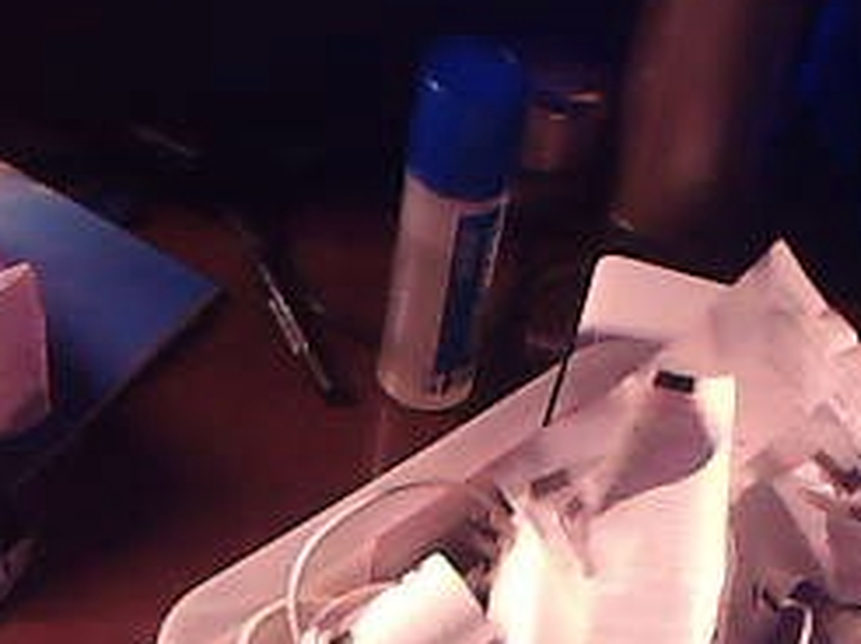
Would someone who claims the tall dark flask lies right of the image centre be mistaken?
no

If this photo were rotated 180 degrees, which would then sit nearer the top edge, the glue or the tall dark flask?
the glue

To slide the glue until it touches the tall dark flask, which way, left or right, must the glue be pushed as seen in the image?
right

